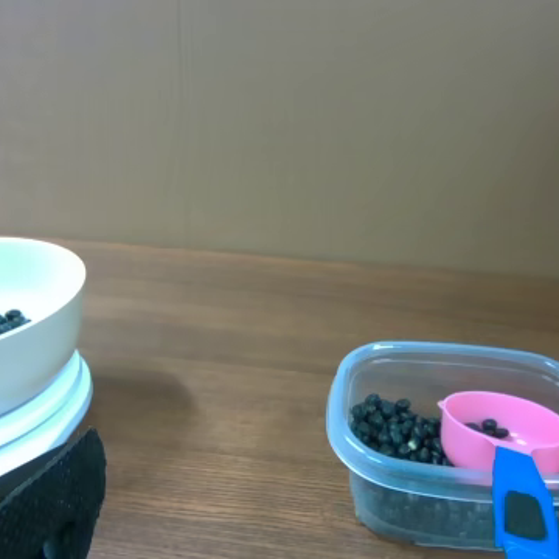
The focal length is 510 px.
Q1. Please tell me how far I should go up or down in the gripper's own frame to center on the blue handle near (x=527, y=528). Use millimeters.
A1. In the tool frame, the vertical correction needed to align with the blue handle near (x=527, y=528) is 96 mm down.

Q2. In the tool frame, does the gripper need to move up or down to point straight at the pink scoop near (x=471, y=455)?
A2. In gripper coordinates, pointing straight at the pink scoop near (x=471, y=455) requires the gripper to move down.

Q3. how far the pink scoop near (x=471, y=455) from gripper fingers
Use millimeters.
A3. The Euclidean distance from the gripper fingertips to the pink scoop near (x=471, y=455) is 197 mm.

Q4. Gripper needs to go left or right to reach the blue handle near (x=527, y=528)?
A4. The blue handle near (x=527, y=528) is positioned to the gripper's right.

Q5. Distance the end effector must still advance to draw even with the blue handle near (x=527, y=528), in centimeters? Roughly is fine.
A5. The forward distance from the fingertips along the gripper's axis to the blue handle near (x=527, y=528) is 6 cm.

